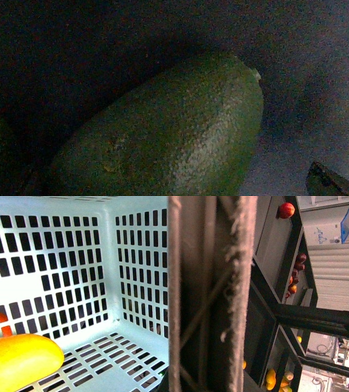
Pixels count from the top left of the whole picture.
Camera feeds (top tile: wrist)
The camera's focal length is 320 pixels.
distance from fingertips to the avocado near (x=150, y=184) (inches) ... 0.6
